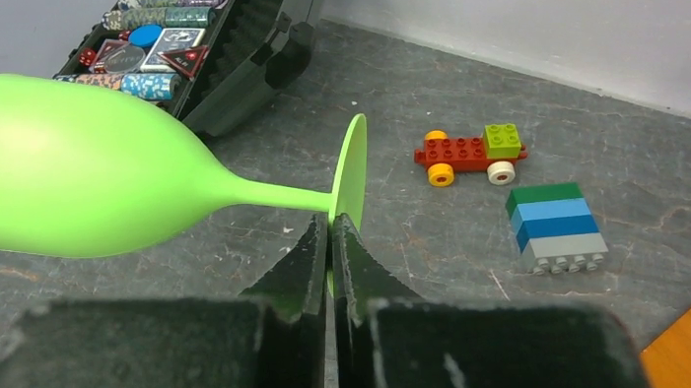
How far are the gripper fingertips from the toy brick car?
about 0.342m
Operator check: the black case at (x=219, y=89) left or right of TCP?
left
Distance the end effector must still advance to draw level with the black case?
about 0.247m
